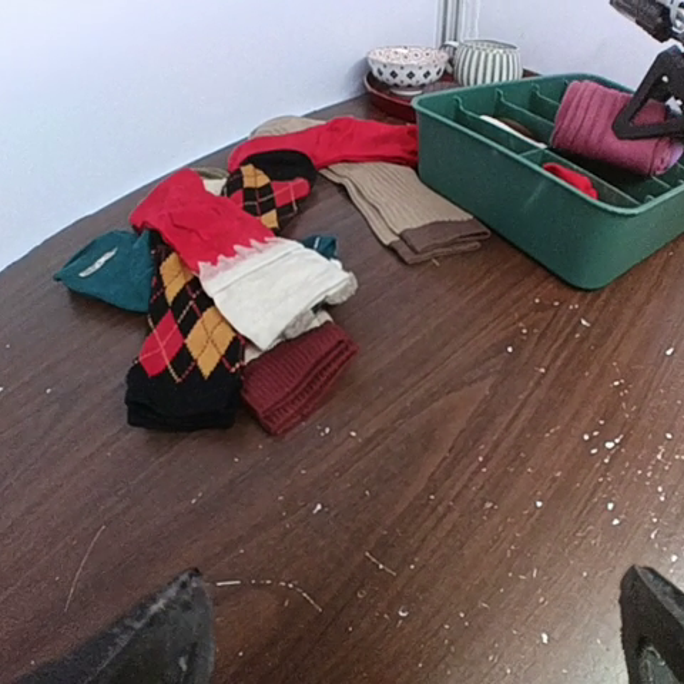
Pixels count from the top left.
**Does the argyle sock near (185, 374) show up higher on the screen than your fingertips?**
yes

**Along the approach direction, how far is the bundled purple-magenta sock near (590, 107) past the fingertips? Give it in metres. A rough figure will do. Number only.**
0.32

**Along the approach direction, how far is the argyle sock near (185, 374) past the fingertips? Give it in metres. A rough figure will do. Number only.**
0.18

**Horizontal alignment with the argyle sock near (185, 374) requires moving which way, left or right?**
left

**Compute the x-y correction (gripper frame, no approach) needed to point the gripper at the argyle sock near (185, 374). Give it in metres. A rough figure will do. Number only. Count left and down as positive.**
[0.14, 0.04]

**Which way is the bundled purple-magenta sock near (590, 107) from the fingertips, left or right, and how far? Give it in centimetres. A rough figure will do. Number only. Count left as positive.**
-14

